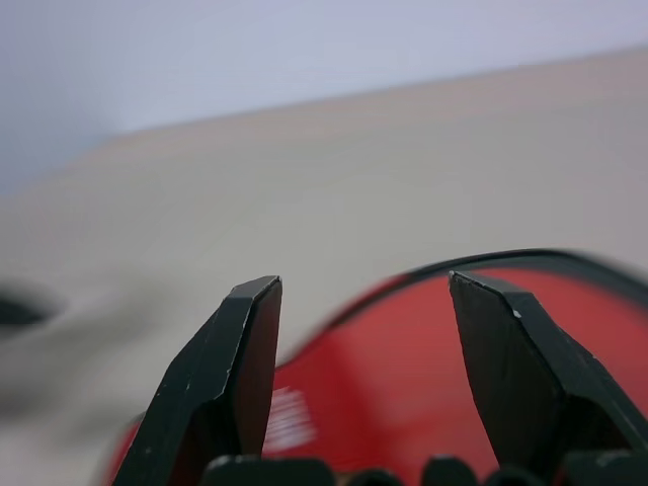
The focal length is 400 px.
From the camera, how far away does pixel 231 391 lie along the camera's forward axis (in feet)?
0.207

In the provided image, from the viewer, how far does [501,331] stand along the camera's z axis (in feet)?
0.254

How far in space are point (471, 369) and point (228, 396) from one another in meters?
0.058

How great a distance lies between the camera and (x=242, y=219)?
36.0 centimetres

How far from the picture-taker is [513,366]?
72 mm

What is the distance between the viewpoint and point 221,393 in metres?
0.061

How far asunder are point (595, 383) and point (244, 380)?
0.057 metres

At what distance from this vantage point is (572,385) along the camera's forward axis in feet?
0.203

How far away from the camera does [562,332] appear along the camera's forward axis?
7.0 centimetres

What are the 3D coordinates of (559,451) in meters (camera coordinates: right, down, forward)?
(0.039, 0.034, 0.064)

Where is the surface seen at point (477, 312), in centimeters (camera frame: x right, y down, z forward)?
(3.6, 1.6, 9.0)

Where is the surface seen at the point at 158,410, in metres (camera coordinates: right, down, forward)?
(-0.024, 0.025, 0.060)

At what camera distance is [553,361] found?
0.213ft

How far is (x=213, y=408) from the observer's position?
6.1 cm
